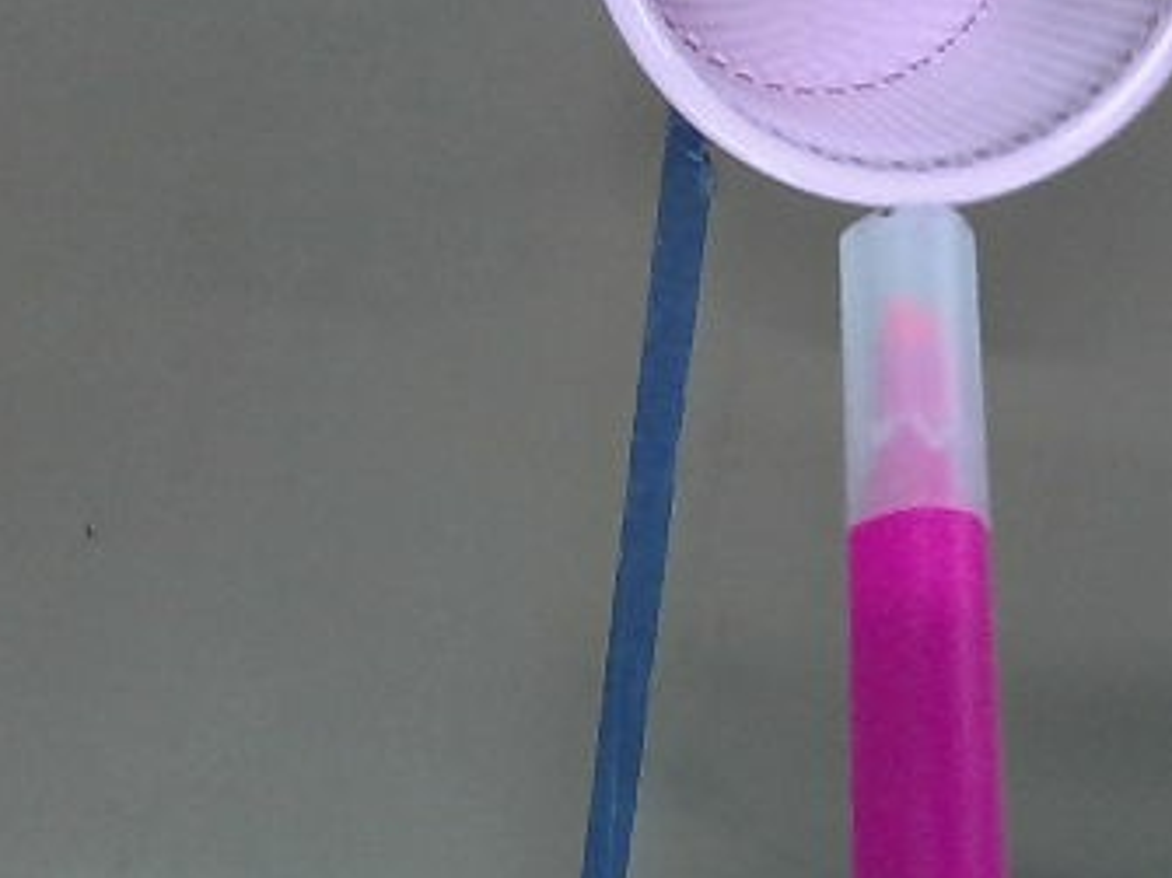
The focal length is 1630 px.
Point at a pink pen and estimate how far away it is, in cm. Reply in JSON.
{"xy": [925, 676], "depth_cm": 15.5}
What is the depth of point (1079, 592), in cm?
35.7
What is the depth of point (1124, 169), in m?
0.329
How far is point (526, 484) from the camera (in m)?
0.332
